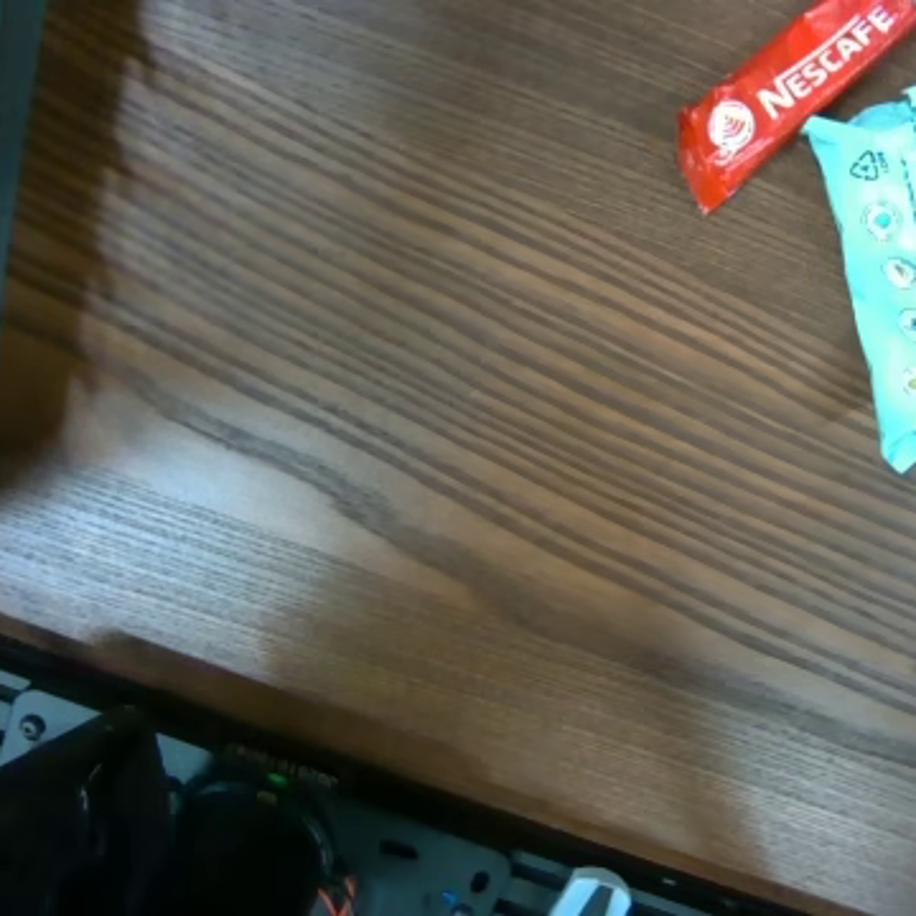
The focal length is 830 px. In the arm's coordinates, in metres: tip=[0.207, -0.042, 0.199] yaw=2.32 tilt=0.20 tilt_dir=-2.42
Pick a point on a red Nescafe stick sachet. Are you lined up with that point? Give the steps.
Red Nescafe stick sachet: at (805, 92)
Where the gripper would land: (560, 402)
Error right in the picture ≈ 0.078 m
Error up in the picture ≈ 0.105 m
Picture right, in the arm's axes = (cos(yaw), sin(yaw)) = (cos(2.32), sin(2.32)) = (-0.681, 0.732)
Picture up, in the arm's axes = (-sin(yaw), cos(yaw)) = (-0.732, -0.681)
Move = error right × picture right + error up × picture up = 0.078 × (-0.681, 0.732) + 0.105 × (-0.732, -0.681) = (-0.130, -0.014) m
Target = tip + move = (0.207, -0.042) + (-0.130, -0.014) = (0.077, -0.056) m
Distance to move = √((-0.130)² + (-0.014)²) = 0.131 m
Lined up (within 0.02 m)? 0.131 ≥ 0.02, so no
